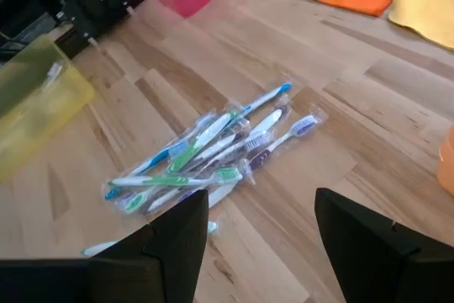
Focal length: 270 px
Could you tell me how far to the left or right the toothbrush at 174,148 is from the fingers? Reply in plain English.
3.9 inches to the left to line up with the toothbrush at 174,148.

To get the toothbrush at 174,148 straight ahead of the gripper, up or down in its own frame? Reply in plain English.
In the end effector's frame, pointing straight at the toothbrush at 174,148 requires the gripper to move down.

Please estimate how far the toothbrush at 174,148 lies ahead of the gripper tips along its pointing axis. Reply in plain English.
Around 9.6 inches to go.

